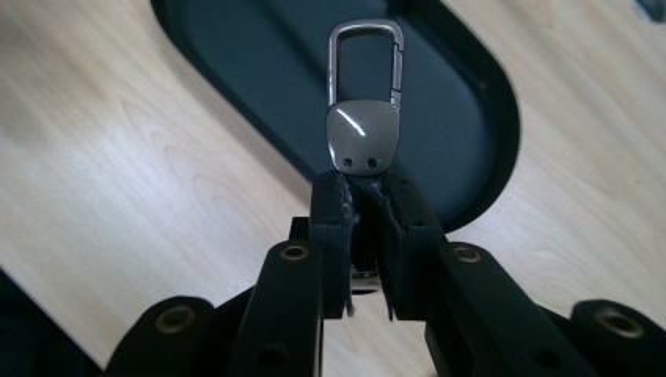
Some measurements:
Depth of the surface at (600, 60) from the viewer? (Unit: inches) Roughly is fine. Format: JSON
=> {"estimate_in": 11}
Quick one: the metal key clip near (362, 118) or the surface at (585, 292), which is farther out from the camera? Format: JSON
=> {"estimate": "surface at (585, 292)"}
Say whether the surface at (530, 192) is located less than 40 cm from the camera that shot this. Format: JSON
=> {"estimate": true}
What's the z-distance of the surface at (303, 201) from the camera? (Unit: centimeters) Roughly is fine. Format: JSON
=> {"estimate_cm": 25}
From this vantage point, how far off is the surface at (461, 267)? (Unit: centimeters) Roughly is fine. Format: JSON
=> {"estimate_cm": 7}
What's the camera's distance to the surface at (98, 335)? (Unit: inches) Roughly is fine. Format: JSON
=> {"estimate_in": 9}
